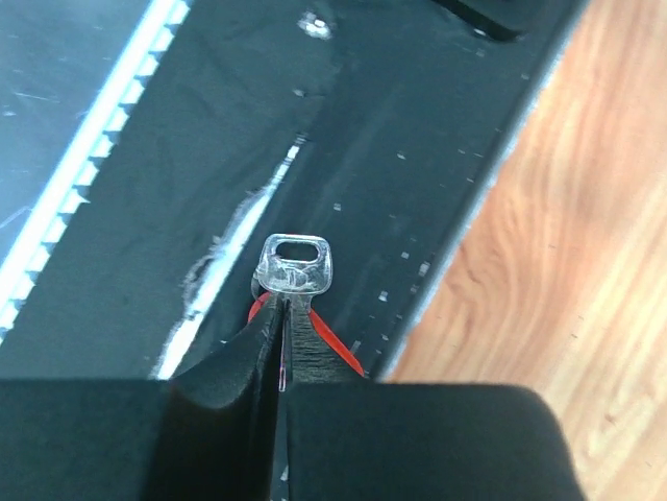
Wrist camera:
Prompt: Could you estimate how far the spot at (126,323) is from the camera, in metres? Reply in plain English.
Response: Close to 0.146m.

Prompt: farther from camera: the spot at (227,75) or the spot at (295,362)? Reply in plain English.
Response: The spot at (227,75), it's more distant.

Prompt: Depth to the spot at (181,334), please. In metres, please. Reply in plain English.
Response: Around 0.149m.

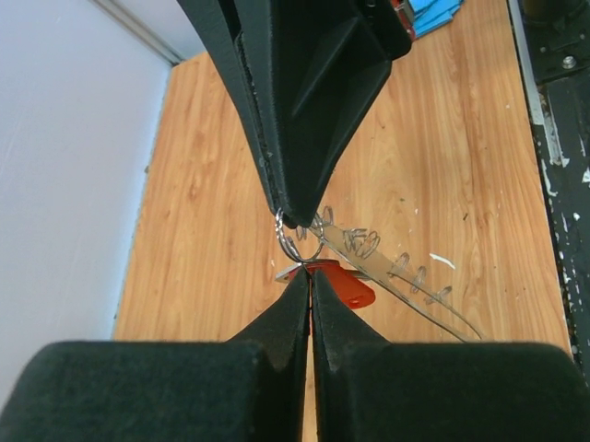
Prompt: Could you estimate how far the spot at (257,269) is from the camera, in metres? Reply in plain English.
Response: Close to 0.593m.

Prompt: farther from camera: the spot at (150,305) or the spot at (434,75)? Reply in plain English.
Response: The spot at (150,305), it's more distant.

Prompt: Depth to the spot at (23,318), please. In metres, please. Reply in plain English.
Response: Around 0.647m.

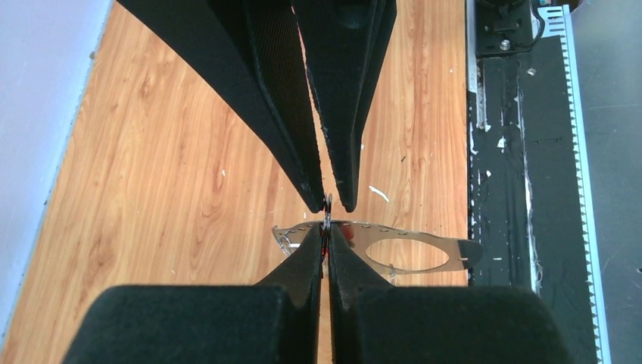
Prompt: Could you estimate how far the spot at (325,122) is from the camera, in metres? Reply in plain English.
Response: Close to 0.088m.

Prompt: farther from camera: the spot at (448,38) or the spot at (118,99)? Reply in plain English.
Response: The spot at (118,99), it's more distant.

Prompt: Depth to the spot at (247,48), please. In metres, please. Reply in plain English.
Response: Around 0.074m.

